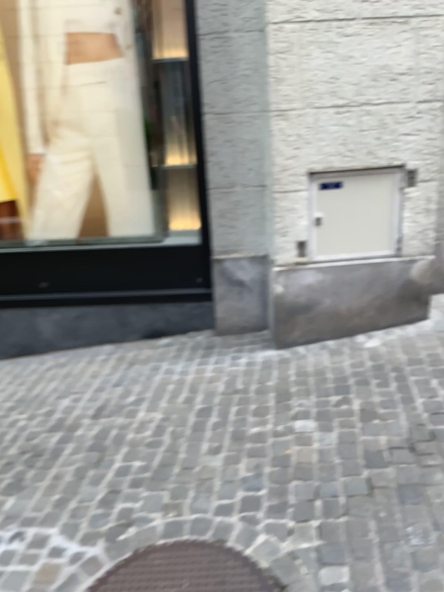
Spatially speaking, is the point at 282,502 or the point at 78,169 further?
the point at 78,169

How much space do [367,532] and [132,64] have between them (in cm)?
296

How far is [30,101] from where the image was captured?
130 inches

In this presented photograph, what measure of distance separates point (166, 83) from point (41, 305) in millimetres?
1826

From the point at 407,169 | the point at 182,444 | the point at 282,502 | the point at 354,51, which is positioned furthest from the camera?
the point at 407,169

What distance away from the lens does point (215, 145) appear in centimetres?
307

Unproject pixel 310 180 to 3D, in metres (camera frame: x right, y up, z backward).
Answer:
(0.51, 0.63, -2.88)

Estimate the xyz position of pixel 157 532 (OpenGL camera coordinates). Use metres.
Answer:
(-0.25, -0.94, -1.92)

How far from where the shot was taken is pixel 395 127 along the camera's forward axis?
281 centimetres

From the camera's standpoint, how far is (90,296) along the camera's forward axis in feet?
11.9

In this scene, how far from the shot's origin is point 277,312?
10.2ft

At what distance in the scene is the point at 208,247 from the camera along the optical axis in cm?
342

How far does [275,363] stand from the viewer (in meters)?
3.01

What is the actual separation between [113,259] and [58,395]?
103 centimetres

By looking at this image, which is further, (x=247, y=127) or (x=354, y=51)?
(x=247, y=127)

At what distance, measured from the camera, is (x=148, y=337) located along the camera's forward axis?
3.67 meters

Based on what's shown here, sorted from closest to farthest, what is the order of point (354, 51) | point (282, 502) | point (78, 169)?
point (282, 502), point (354, 51), point (78, 169)

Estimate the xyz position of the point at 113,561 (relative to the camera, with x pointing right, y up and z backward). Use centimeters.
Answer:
(-39, -99, -182)

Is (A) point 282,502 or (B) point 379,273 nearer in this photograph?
(A) point 282,502

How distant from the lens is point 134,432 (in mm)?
2562

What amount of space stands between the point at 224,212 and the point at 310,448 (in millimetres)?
1626

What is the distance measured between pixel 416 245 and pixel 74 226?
2322 millimetres

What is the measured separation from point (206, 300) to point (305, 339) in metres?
0.79
